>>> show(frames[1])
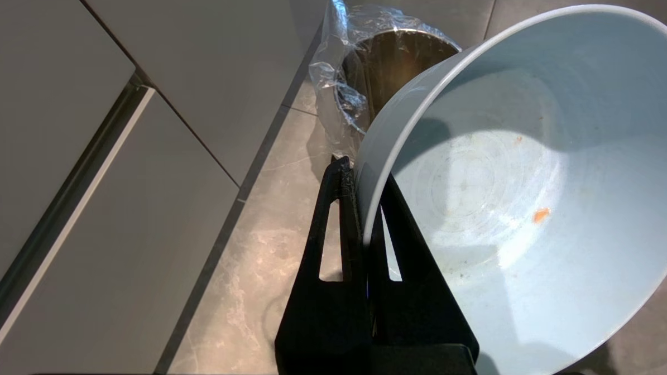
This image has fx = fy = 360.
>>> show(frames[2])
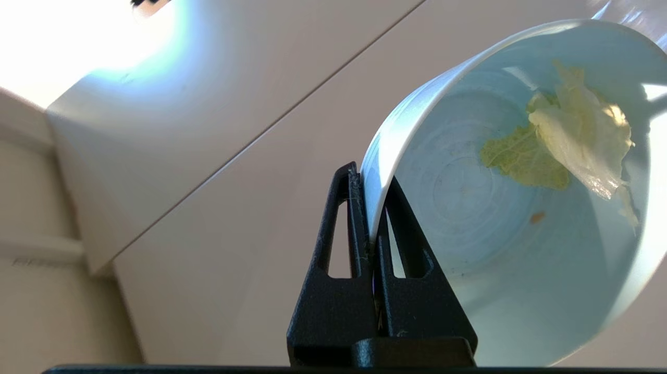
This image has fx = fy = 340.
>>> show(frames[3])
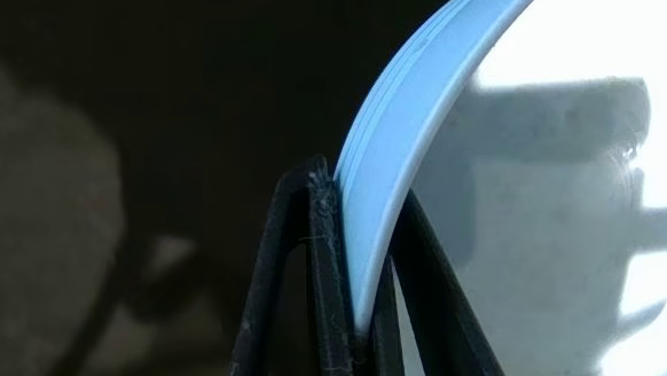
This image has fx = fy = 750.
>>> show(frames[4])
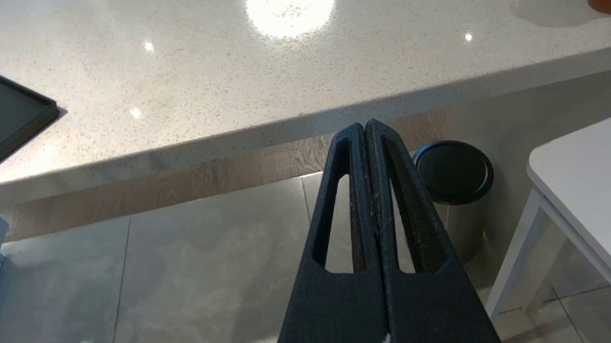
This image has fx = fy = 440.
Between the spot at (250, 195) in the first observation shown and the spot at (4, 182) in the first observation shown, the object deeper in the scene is the spot at (250, 195) in the first observation shown.
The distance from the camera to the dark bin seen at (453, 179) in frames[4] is 102.2 centimeters.
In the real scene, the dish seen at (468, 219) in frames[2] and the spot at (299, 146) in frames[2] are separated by 24.1 centimeters, point to point.
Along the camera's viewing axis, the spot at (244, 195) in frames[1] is 76.9 centimeters out.
